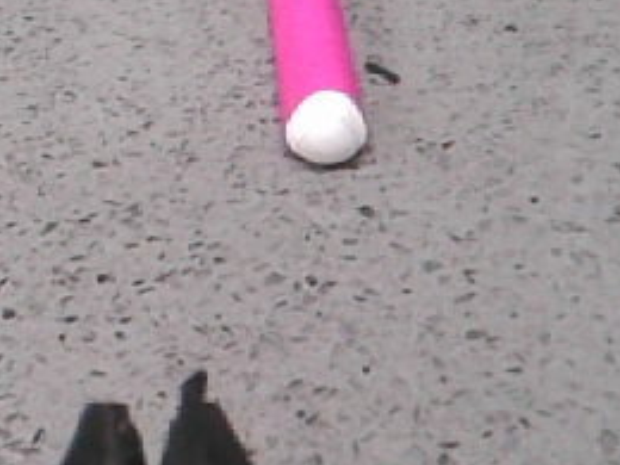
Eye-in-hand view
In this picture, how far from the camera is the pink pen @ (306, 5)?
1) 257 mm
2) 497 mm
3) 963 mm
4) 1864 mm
1
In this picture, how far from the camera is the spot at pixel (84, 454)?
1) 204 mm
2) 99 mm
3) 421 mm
2
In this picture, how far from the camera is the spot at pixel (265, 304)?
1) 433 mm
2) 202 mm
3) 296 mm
2
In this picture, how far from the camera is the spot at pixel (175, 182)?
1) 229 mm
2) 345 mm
1
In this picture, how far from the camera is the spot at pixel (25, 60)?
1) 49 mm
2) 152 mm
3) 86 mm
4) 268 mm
4
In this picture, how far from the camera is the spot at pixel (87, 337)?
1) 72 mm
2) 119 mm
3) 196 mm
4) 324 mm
3
